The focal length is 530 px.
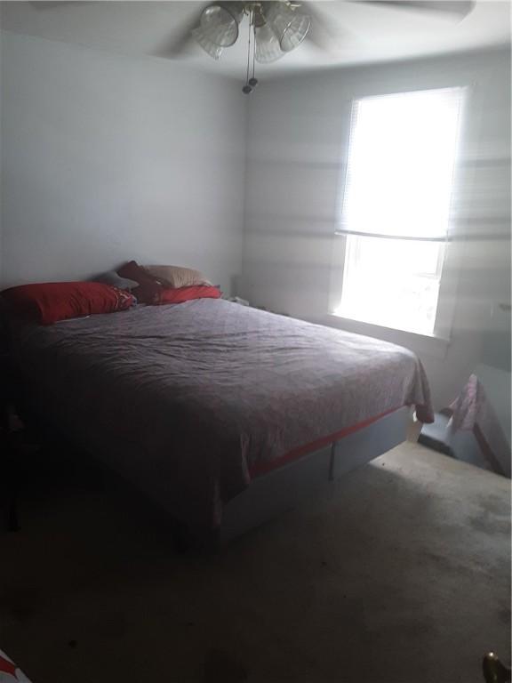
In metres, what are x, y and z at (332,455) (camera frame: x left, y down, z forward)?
(-0.38, 0.56, 2.58)

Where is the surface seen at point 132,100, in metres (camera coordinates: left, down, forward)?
(0.91, -1.79, 3.90)

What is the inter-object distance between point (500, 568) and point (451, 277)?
1.99m

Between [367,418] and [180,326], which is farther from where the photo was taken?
[180,326]

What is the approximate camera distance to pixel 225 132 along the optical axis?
4.59 m

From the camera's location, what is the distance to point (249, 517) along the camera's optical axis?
2.22m

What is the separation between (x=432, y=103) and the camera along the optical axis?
358cm

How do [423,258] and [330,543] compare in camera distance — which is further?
[423,258]

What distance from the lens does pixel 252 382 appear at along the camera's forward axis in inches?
94.3

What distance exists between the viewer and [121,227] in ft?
13.3

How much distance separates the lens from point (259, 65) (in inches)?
156

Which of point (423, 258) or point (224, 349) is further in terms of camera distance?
point (423, 258)

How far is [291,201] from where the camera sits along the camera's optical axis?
455 centimetres

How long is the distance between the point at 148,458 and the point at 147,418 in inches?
6.4

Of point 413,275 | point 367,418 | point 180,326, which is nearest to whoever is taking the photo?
point 367,418

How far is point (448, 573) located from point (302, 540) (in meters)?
0.64

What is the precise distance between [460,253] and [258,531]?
7.55 feet

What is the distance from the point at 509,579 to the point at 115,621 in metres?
1.61

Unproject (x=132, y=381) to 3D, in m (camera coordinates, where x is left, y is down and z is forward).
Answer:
(0.55, 0.18, 2.37)

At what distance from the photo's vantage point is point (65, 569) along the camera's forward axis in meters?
2.14

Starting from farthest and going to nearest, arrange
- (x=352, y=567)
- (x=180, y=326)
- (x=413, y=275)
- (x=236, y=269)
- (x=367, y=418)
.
(x=236, y=269)
(x=413, y=275)
(x=180, y=326)
(x=367, y=418)
(x=352, y=567)

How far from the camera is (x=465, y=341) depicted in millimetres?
3611

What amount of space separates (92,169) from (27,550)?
2645 mm
